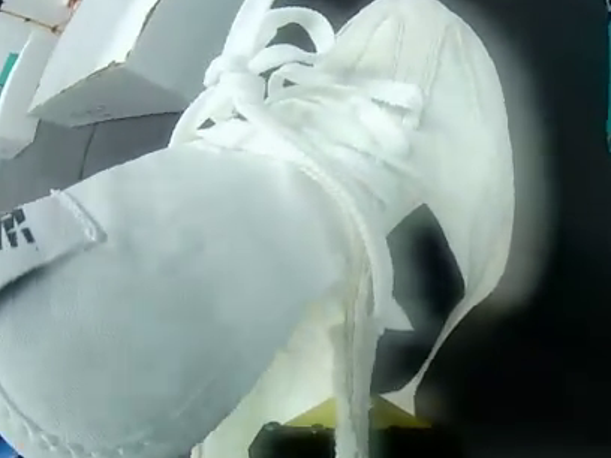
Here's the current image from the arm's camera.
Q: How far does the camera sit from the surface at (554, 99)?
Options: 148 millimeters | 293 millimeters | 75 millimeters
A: 148 millimeters
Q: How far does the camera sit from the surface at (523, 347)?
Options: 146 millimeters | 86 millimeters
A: 146 millimeters
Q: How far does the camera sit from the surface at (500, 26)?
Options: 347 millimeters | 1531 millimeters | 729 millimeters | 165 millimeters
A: 165 millimeters
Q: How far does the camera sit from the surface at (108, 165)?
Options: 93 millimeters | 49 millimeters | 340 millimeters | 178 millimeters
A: 340 millimeters
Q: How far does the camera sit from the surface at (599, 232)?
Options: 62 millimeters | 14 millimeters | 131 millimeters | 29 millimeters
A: 131 millimeters
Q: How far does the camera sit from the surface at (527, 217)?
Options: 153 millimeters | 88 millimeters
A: 153 millimeters
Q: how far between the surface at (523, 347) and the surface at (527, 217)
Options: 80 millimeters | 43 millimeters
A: 80 millimeters
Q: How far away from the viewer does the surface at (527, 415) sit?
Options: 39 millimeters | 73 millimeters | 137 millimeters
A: 137 millimeters
